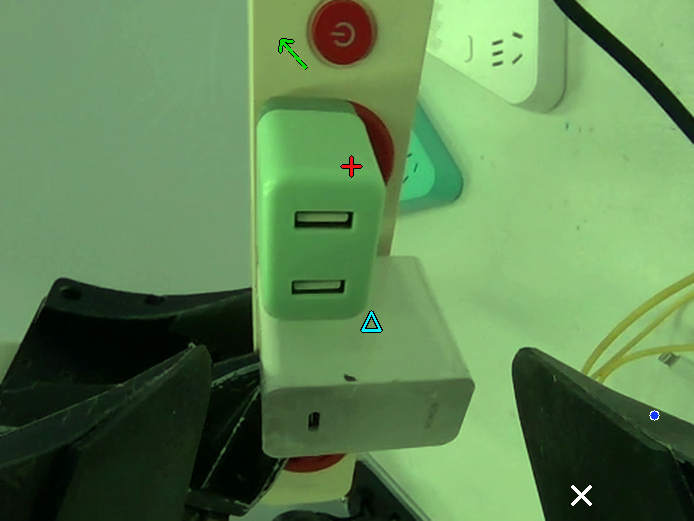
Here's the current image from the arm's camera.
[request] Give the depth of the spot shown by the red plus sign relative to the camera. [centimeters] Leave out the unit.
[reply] 11.5
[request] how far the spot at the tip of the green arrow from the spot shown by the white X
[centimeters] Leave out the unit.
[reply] 12.0
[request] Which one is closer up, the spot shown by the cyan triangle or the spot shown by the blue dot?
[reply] spot shown by the blue dot
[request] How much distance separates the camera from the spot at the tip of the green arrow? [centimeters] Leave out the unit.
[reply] 13.4
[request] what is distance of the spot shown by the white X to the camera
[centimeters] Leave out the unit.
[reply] 9.9
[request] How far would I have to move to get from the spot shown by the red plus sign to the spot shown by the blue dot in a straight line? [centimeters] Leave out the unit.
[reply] 7.5
